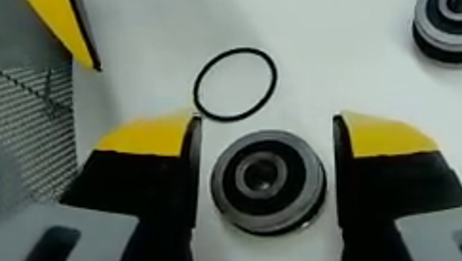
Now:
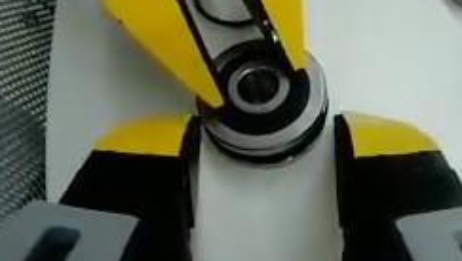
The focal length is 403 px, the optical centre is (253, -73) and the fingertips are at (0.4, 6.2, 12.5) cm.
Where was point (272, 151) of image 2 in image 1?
[280, 226]
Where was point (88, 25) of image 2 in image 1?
[104, 108]
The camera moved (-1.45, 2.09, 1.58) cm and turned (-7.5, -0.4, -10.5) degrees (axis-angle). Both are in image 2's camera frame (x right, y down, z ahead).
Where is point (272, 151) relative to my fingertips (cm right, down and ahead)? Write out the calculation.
Match in image 1: (280, 226)
Lens distortion: too large to triangulate
Depth ≈ 10.8 cm
Right of the camera ≈ 0.6 cm
Down from the camera ≈ 6.8 cm
Offset = (right, down, depth) - fingertips = (0.6, 6.8, 10.8) - (0.4, 6.2, 12.5) = (0.2, 0.6, -1.7) cm
Between the fingers? yes
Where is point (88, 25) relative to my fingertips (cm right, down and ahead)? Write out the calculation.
Match in image 1: (104, 108)
Lens distortion: too large to triangulate
Depth ≈ 17.4 cm
Right of the camera ≈ -7.8 cm
Down from the camera ≈ 4.6 cm
Offset = (right, down, depth) - fingertips = (-7.8, 4.6, 17.4) - (0.4, 6.2, 12.5) = (-8.2, -1.6, 4.9) cm
Between the fingers? no
